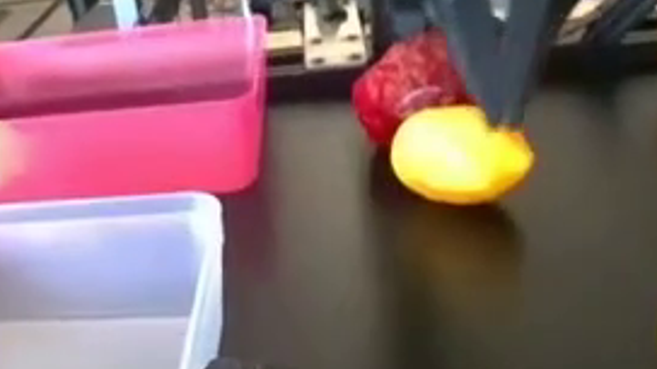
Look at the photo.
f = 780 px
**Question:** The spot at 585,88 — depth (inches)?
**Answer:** Approx. 24.3 in

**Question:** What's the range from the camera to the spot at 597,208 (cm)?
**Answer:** Approx. 46.8 cm

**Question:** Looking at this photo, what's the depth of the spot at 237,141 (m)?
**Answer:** Approx. 0.494 m

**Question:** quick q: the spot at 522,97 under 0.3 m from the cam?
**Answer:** Yes

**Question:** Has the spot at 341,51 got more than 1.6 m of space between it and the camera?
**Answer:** No

